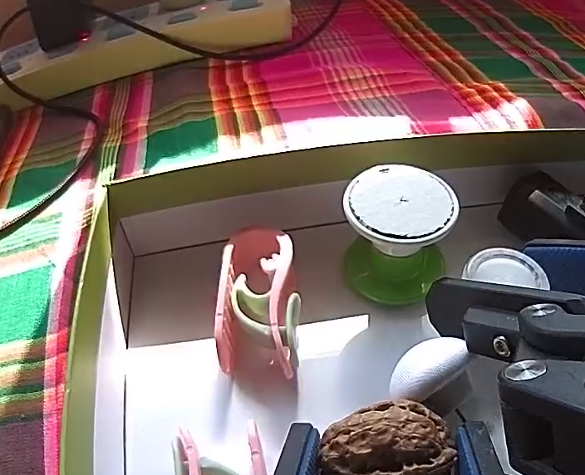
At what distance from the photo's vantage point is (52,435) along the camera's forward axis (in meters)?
0.140

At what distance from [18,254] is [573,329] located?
0.681 feet

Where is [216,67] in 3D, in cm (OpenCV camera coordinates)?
(-4.9, -10.5, 30.2)

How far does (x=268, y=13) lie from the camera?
0.310 meters

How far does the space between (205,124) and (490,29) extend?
230 mm

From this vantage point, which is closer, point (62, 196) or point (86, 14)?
point (62, 196)

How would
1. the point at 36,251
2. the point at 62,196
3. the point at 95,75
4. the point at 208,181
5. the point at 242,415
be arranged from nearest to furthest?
the point at 242,415 → the point at 208,181 → the point at 36,251 → the point at 62,196 → the point at 95,75

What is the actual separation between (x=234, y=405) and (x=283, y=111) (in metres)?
0.157

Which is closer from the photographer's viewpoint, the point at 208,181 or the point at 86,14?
the point at 208,181

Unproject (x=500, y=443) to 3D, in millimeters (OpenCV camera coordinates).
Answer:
(55, 56, 122)

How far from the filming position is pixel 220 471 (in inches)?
4.42

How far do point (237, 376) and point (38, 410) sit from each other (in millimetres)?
70

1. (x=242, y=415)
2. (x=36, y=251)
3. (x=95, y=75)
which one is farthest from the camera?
(x=95, y=75)

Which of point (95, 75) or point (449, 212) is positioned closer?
point (449, 212)

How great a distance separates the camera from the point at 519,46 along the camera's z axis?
1.044 ft

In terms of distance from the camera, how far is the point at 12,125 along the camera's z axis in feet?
0.961

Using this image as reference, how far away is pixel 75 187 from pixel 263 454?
0.532ft

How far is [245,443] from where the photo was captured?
13.1 centimetres

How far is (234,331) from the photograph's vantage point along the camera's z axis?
5.72 inches

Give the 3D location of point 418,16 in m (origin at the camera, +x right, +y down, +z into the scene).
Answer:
(0.088, -0.172, 0.358)

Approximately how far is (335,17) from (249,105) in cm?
14.6

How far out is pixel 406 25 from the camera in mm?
343

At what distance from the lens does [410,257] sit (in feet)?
0.507
